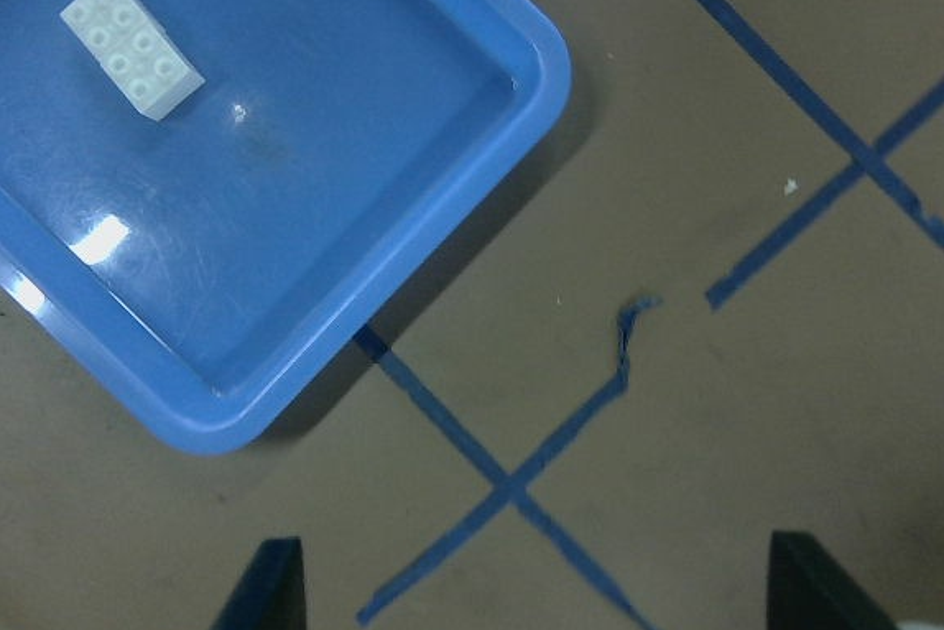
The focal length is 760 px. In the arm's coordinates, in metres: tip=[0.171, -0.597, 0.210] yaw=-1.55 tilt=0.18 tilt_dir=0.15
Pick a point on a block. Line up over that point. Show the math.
Block: pixel (112, 22)
Spot straight below the gripper: (513, 430)
Error right in the image ≈ -0.190 m
Error up in the image ≈ 0.201 m
Image right, in the arm's axes = (cos(yaw), sin(yaw)) = (cos(-1.55), sin(-1.55)) = (0.021, -1.000)
Image up, in the arm's axes = (-sin(yaw), cos(yaw)) = (1.000, 0.021)
Move = error right × image right + error up × image up = -0.190 × (0.021, -1.000) + 0.201 × (1.000, 0.021) = (0.197, 0.194) m
Goal = tip + move = (0.171, -0.597) + (0.197, 0.194) = (0.368, -0.403) m
Distance to move = √(0.197² + 0.194²) = 0.276 m
Lined up to begin with (within 0.02 m)? 0.276 ≥ 0.02, so no
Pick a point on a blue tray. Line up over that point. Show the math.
Blue tray: pixel (203, 252)
Spot straight below the gripper: (513, 430)
Error right in the image ≈ -0.154 m
Error up in the image ≈ 0.091 m
Image right, in the arm's axes = (cos(yaw), sin(yaw)) = (cos(-1.55), sin(-1.55)) = (0.021, -1.000)
Image up, in the arm's axes = (-sin(yaw), cos(yaw)) = (1.000, 0.021)
Move = error right × image right + error up × image up = -0.154 × (0.021, -1.000) + 0.091 × (1.000, 0.021) = (0.088, 0.156) m
Goal = tip + move = (0.171, -0.597) + (0.088, 0.156) = (0.259, -0.441) m
Distance to move = √(0.088² + 0.156²) = 0.179 m
Lined up to begin with (within 0.02 m)? 0.179 ≥ 0.02, so no
